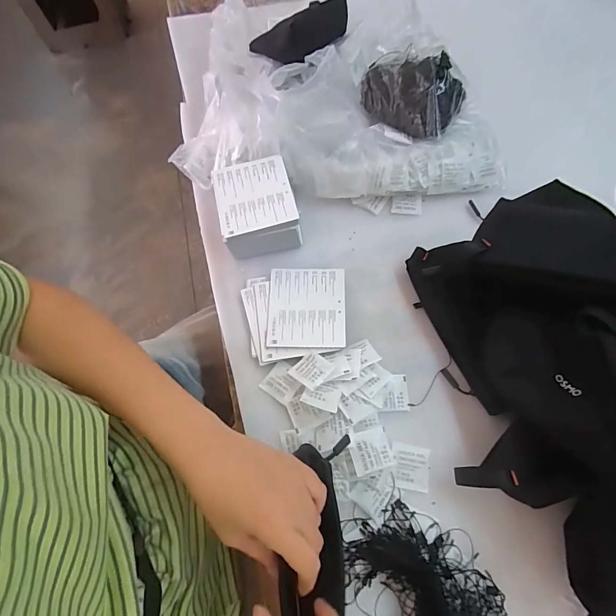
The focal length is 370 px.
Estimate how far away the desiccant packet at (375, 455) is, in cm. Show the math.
Edges: (362, 431), (377, 472)
Real span ≈ 4.4 cm
Span in pixels = √((377 − 362)² + (472 − 431)²) = 44 px
Depth = focal length × real span ÷ span in pixels = 370 × 4.4 ÷ 44 = 37.0 cm
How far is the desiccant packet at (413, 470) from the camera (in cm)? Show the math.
Edges: (411, 445), (411, 491)
Real span ≈ 4.7 cm
Span in pixels = 491 − 445 = 46 px
Depth = focal length × real span ÷ span in pixels = 370 × 4.7 ÷ 46 = 37.8 cm
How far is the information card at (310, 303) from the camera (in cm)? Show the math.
Edges: (305, 269), (305, 348)
Real span ≈ 9.5 cm
Span in pixels = 348 − 269 = 79 px
Depth = focal length × real span ÷ span in pixels = 370 × 9.5 ÷ 79 = 44.5 cm
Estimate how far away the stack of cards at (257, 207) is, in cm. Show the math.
Edges: (247, 162), (265, 255)
Real span ≈ 12.0 cm
Span in pixels = √((265 − 247)² + (255 − 162)²) = 95 px
Depth = focal length × real span ÷ span in pixels = 370 × 12.0 ÷ 95 = 46.7 cm
